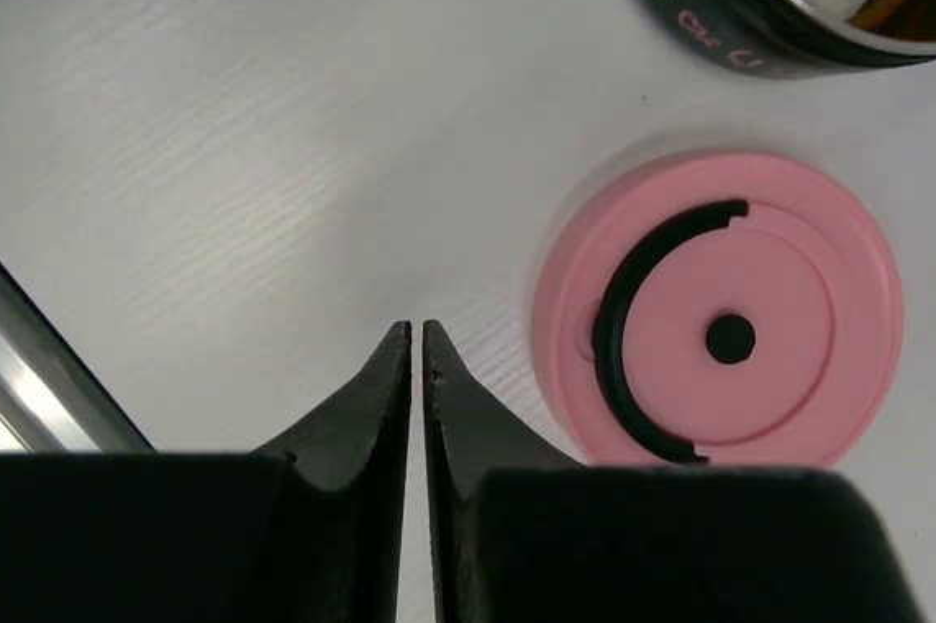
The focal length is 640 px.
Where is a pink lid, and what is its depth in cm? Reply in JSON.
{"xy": [718, 317], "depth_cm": 22.3}
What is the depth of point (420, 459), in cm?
22.3
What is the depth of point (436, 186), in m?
0.211
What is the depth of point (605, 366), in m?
0.210
